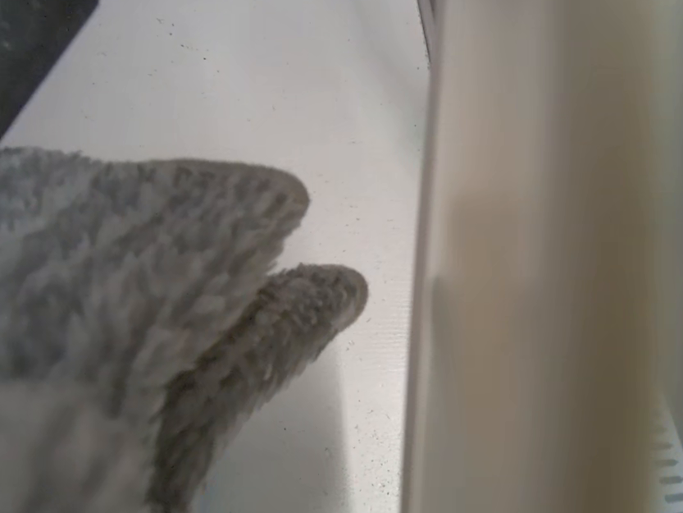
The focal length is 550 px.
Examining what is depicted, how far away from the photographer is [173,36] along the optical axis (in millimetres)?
471

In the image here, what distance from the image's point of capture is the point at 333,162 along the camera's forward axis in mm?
430

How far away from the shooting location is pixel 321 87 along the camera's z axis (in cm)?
46.7

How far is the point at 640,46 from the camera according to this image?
0.07 meters

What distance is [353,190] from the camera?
420 mm

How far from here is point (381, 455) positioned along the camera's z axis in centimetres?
33.1

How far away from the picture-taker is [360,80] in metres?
0.48

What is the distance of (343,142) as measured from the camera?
0.44 metres

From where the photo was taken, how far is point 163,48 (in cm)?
46.3
